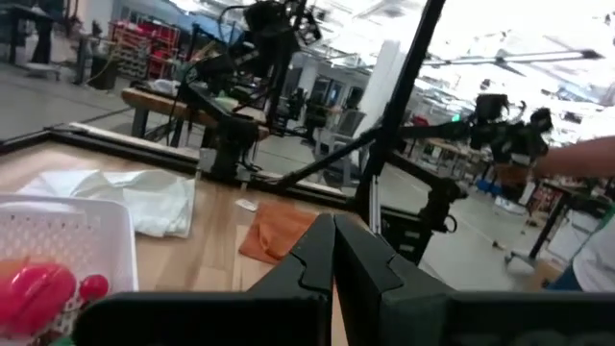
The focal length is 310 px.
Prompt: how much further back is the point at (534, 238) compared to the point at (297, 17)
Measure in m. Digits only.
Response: 3.41

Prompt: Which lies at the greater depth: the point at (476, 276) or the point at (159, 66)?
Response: point at (159, 66)

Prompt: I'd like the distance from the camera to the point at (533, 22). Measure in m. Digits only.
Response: 4.07

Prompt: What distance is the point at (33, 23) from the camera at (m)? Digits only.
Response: 4.29

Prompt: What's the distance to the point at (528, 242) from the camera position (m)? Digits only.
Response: 3.86

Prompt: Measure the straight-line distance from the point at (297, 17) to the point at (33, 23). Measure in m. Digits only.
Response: 5.62

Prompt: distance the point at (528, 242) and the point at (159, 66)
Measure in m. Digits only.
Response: 5.60

